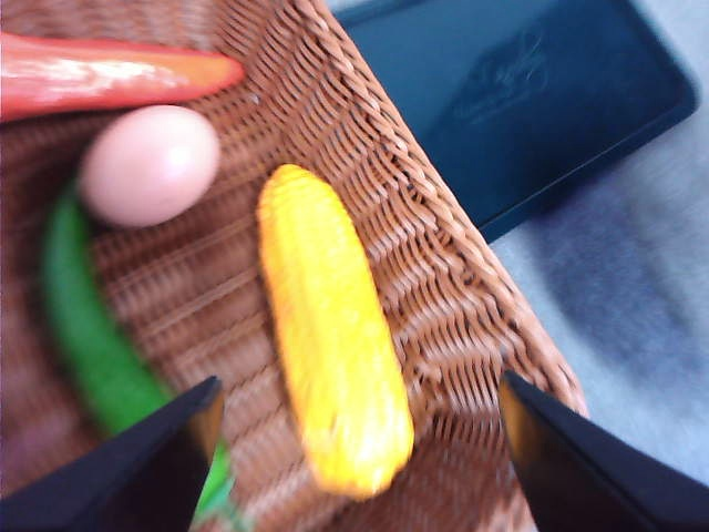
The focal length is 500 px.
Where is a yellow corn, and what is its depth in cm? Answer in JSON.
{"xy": [332, 366], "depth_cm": 19.4}
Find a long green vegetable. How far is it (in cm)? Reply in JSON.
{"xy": [93, 345], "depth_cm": 19.2}
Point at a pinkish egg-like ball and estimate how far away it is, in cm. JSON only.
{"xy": [151, 164], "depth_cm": 21.0}
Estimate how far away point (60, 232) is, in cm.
20.7
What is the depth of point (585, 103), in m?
0.34
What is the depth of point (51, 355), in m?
0.20
